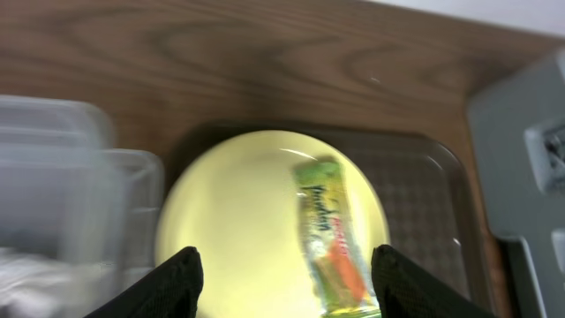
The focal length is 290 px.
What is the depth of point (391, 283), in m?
0.08
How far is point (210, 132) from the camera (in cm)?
26.3
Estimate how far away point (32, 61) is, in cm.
24.6
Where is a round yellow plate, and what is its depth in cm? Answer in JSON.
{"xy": [230, 211], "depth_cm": 24.1}
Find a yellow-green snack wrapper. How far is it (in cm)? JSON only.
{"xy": [338, 268], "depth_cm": 23.5}
